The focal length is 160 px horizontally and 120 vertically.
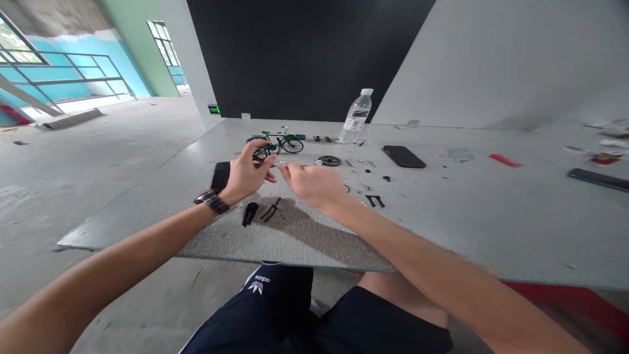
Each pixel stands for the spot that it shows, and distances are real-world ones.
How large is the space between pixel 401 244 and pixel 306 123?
72.5cm

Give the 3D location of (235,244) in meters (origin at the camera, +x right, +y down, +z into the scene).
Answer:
(-0.131, 0.149, 0.241)

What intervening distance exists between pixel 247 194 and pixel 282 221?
9.8 centimetres

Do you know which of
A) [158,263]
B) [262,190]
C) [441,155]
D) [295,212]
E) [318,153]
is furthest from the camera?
[441,155]

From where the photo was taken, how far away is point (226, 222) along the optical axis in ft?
0.883

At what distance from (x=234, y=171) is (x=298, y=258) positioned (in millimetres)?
214

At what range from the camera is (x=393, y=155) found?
0.585m

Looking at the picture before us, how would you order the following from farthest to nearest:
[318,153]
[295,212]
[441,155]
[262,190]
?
[441,155] → [318,153] → [262,190] → [295,212]

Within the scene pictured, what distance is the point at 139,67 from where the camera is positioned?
279.8 centimetres

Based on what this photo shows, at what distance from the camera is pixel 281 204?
1.080ft

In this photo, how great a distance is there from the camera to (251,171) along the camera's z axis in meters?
0.264

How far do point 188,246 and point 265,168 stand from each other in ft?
0.704

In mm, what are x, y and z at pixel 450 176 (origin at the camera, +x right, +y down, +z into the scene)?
(367, -4, 529)

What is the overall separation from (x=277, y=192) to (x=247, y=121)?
65.7cm

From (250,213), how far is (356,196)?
0.788 feet

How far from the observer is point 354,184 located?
422 millimetres

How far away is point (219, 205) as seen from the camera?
0.229 metres

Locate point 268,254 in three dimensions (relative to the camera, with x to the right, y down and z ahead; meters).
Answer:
(-0.074, 0.161, 0.241)

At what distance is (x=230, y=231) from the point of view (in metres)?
0.257

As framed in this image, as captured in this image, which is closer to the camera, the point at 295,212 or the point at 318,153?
the point at 295,212

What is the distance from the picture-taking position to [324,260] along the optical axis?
254 mm
